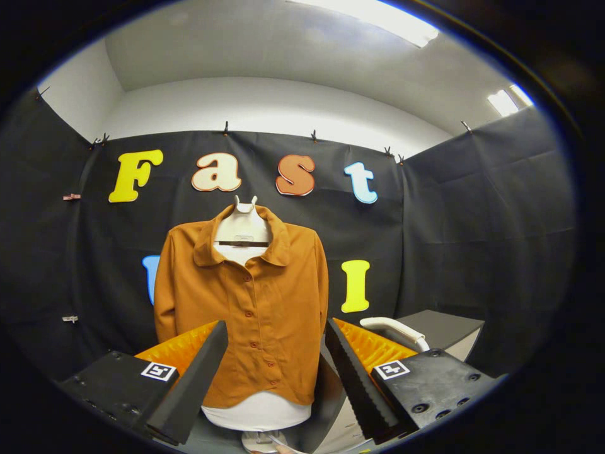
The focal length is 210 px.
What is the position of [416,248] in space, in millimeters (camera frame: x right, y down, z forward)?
(704, 141, 1119)

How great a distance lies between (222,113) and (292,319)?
1.39 m

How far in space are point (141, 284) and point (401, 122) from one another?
249.8 centimetres

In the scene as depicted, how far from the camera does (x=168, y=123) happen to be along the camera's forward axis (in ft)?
3.24

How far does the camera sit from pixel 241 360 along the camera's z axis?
1.235ft

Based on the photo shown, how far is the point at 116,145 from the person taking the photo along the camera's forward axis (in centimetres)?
71.5

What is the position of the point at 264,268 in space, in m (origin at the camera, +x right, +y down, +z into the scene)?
(-0.088, 0.112, 0.466)

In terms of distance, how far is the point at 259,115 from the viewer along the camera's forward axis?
3.833ft

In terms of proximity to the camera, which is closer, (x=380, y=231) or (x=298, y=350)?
(x=298, y=350)

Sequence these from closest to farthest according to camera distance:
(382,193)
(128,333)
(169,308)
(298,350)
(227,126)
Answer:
(169,308), (298,350), (128,333), (227,126), (382,193)

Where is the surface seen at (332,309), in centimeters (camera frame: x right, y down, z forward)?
(16.2, 47.7, 96.2)

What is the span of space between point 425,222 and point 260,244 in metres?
1.07

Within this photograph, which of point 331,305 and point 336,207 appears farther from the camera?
point 336,207

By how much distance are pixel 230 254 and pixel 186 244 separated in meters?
0.11

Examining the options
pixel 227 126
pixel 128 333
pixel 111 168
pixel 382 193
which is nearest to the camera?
pixel 128 333

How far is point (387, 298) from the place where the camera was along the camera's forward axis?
3.557 ft

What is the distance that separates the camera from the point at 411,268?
1.11 metres

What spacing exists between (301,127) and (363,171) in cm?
51.3

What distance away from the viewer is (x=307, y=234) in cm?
54.0

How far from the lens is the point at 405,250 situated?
1.16 meters

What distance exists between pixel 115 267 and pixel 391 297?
4.855 ft

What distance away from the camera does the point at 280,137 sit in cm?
105.2

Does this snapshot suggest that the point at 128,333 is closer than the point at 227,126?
Yes
